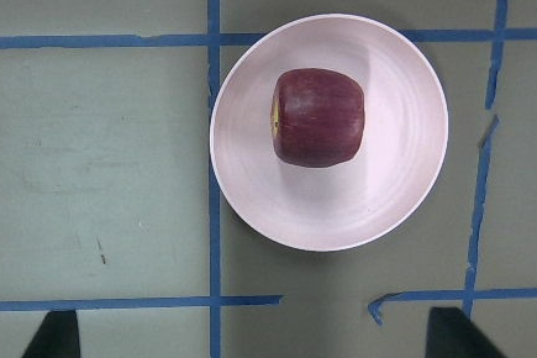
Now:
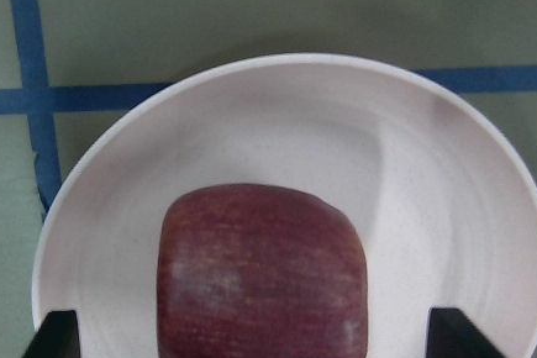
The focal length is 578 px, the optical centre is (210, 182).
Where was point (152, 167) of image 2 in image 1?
[265, 70]
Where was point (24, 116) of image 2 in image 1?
[206, 47]
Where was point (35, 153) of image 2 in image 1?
[209, 65]
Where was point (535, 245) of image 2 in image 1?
[439, 108]
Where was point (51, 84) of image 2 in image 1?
[220, 32]
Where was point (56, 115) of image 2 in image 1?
[221, 47]
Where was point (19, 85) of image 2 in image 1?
[205, 32]
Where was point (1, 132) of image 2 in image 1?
[195, 54]
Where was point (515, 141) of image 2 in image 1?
[430, 66]
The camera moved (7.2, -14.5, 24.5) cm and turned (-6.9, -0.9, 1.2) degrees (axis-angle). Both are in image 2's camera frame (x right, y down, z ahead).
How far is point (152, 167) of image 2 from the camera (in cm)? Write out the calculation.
Same point in image 1: (265, 70)
Lens distortion: small
With the camera's turn undone = (265, 70) rotated by (6.9, 0.9, -1.2) degrees = (273, -6)
Shift in y = -6 - 167 = -173 px
Pixels from centre = -6 - 182 = -188 px
Depth = (focal length × move down - pixels from centre × move ahead) / shift = (578 × (-14.5) - (-188) × 24.5) / (-173) = (-8381 - (-4606)) / (-173) = -3775 / (-173) = 21.8 cm
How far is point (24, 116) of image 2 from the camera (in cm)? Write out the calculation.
Same point in image 1: (206, 47)
Lens distortion: small
With the camera's turn undone = (206, 47) rotated by (6.9, 0.9, -1.2) degrees = (211, -29)
Shift in x = 211 - 24 = 187 px
Pixels from centre = 211 - 210 = 1 px
Depth = (focal length × move right - pixels from centre × move ahead) / shift = (578 × 7.2 - 1 × 24.5) / 187 = (4161.6 - 24.5) / 187 = 4137.1 / 187 = 22.1 cm
